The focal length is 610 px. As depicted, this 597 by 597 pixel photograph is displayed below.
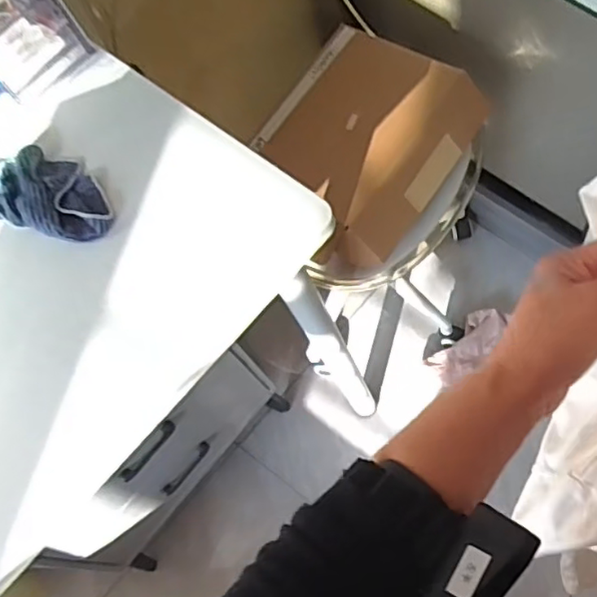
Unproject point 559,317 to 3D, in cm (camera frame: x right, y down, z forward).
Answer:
(13.1, 0.9, 28.7)

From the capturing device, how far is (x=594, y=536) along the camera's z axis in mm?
301

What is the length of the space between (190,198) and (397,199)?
37.8 cm

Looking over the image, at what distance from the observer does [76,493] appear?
72.5 centimetres

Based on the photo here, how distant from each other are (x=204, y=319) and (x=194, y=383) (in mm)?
75

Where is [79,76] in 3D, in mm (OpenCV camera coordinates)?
(-249, -257, 956)

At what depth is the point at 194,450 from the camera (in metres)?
1.25

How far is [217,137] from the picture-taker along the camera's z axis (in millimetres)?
847

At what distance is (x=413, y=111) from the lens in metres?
1.06

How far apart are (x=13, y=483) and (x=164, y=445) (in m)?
0.42

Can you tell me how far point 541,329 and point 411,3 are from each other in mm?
1182

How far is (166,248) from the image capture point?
77.7 centimetres

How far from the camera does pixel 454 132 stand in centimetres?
110.6

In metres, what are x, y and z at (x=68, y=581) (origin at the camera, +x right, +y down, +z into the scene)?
(-0.490, 0.646, 1.425)

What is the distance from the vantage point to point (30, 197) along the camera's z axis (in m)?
0.84

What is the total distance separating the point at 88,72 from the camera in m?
0.95

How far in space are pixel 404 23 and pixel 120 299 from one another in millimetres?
909

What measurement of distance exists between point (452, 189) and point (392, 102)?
172mm
